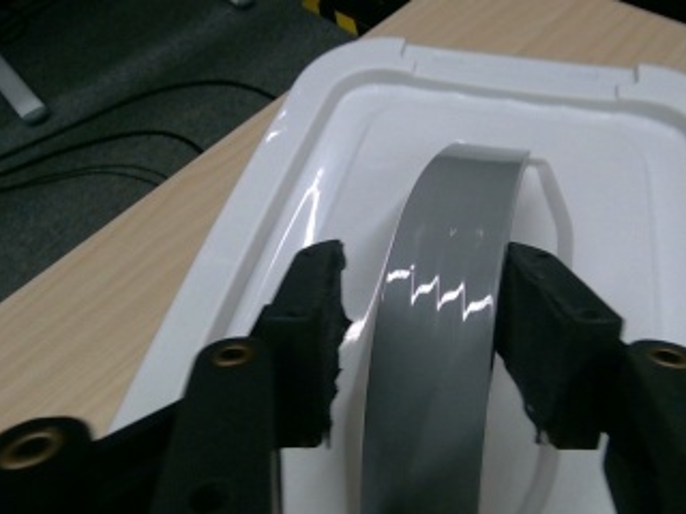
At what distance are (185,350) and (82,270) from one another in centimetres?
11.8

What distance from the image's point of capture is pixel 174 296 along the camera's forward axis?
300mm

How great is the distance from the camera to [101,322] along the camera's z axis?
29.8 cm

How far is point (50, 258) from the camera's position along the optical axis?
3.741 feet

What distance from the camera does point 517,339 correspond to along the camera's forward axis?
9.0 centimetres

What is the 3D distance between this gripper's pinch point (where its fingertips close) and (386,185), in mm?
207

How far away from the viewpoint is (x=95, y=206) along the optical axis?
120.7 centimetres

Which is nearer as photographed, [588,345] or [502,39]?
[588,345]

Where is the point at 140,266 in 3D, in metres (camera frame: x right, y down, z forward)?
(-0.132, 0.006, 0.317)

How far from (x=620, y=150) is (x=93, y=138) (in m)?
1.380

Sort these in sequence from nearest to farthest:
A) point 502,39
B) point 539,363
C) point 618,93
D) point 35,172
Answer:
point 539,363
point 618,93
point 502,39
point 35,172

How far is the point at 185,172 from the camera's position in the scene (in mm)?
357

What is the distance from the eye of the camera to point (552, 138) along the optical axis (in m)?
0.314

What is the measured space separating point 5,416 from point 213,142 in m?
1.081

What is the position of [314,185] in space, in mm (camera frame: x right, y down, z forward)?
(-19, -49, 320)

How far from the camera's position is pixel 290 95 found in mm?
358

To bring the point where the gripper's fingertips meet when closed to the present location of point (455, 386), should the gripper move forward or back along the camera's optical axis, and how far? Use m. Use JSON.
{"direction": "back", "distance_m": 0.024}

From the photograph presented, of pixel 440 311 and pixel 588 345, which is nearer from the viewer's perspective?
pixel 588 345

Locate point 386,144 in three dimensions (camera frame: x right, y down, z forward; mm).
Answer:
(32, -80, 330)

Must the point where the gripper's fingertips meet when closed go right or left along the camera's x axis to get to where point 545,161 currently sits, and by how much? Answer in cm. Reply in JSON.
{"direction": "right", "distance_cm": 11.8}

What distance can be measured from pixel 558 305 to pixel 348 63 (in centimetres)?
33.8

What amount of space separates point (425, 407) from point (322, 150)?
0.269 m

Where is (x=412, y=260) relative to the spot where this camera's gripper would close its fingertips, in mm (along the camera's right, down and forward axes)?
(-3, -7, -7)

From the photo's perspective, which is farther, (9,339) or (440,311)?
(9,339)

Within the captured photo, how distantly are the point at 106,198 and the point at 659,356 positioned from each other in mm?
1326

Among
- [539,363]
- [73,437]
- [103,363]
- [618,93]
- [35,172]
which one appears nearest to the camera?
[73,437]

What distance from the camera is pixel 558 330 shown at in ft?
0.243
